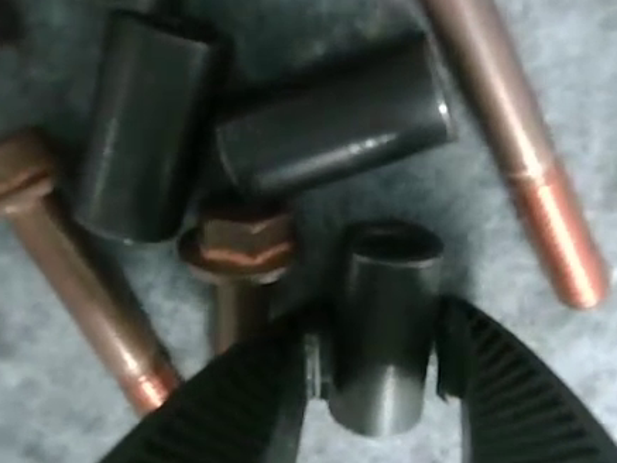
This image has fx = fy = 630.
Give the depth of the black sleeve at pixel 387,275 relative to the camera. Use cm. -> Estimated at 11.2 cm.
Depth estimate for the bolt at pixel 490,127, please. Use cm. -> 11.2 cm, roughly.
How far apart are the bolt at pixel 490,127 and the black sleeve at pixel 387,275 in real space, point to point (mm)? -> Best guess: 33 mm.
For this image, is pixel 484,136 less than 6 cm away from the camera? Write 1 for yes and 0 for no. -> 0
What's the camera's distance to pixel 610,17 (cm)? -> That's 10.5 cm.
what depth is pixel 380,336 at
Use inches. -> It's roughly 4.6 in from the lens.
